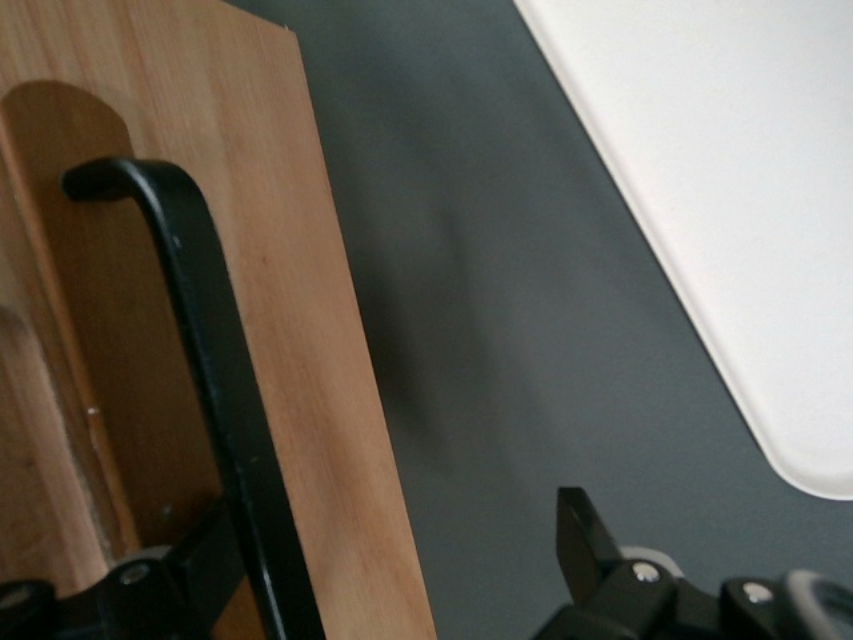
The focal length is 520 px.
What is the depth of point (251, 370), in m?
0.115
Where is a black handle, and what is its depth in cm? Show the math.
Position in the image: (169, 200)
Edges: (117, 158), (308, 575)
Span in pixels = sqrt((308 - 117)^2 + (575 - 158)^2) = 459 px
Physical span ≈ 10.1 cm
Distance from the camera = focal length * physical span / span in pixels = 520 * 10.1 / 459 = 11.4 cm
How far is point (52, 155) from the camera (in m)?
0.120
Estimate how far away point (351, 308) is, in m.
0.213
